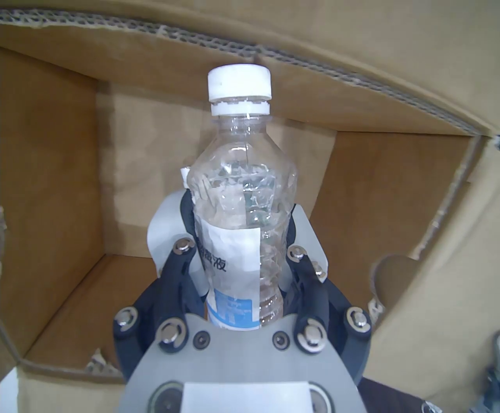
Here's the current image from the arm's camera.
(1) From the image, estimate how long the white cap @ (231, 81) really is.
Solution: 31 mm
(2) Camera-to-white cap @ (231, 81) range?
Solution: 84 mm
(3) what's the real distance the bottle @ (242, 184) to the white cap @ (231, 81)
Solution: 48 mm
